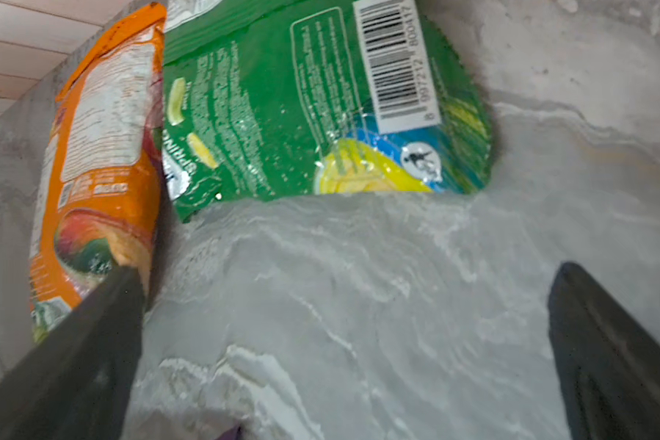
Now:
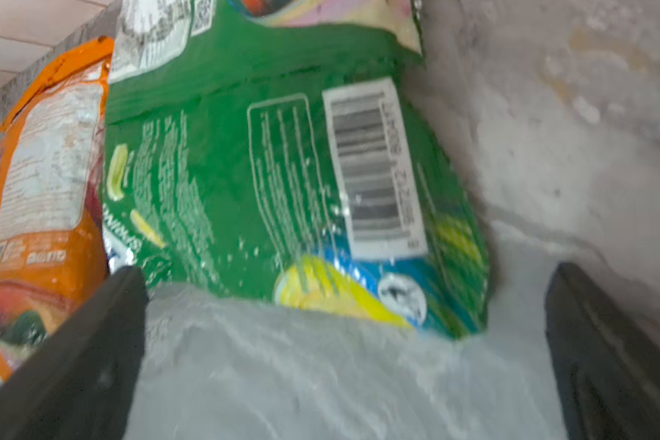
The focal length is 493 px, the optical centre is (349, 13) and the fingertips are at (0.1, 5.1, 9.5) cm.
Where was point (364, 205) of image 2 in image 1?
[388, 88]
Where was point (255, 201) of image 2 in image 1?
[298, 100]
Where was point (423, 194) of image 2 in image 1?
[437, 81]
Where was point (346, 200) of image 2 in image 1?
[373, 86]
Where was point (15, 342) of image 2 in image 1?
[81, 270]
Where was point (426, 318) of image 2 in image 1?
[441, 177]
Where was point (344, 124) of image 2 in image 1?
[371, 25]
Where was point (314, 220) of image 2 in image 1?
[348, 107]
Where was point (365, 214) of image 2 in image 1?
[390, 96]
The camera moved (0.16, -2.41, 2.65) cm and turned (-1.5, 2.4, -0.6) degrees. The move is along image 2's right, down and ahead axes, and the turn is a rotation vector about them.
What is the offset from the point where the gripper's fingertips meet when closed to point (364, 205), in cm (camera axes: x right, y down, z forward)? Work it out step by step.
In image 1: (388, 88)
Lens distortion: small
Without the rotation = (388, 88) rotated by (1.5, -2.4, 0.6) degrees = (366, 75)
Parallax in y = 75 − 205 = -130 px
Pixels from centre = 75 − 13 = 62 px
Depth = (focal length × move down − pixels from centre × move ahead) ÷ parallax = (493 × (-2.41) − 62 × 2.65) ÷ (-130) = (-1188.13 − 164.3) ÷ (-130) = -1352.43 ÷ (-130) = 10.4 cm
Right of the camera ≈ 0.3 cm
Down from the camera ≈ 3.8 cm
Offset = (right, down, depth) − fingertips = (0.3, 3.8, 10.4) − (0.1, 5.1, 9.5) = (0.2, -1.3, 0.9) cm
Between the fingers? maybe
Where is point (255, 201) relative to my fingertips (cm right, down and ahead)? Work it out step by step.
In image 1: (298, 100)
Lens distortion: small
Without the rotation = (298, 100) rotated by (1.5, -2.4, 0.6) degrees = (276, 87)
Parallax in y = 87 − 201 = -114 px
Pixels from centre = 87 − 13 = 74 px
Depth = (focal length × move down − pixels from centre × move ahead) ÷ parallax = (493 × (-2.41) − 74 × 2.65) ÷ (-114) = (-1188.13 − 196.1) ÷ (-114) = -1384.23 ÷ (-114) = 12.1 cm
Right of the camera ≈ -2.3 cm
Down from the camera ≈ 4.3 cm
Offset = (right, down, depth) − fingertips = (-2.3, 4.3, 12.1) − (0.1, 5.1, 9.5) = (-2.4, -0.8, 2.6) cm
Between the fingers? no
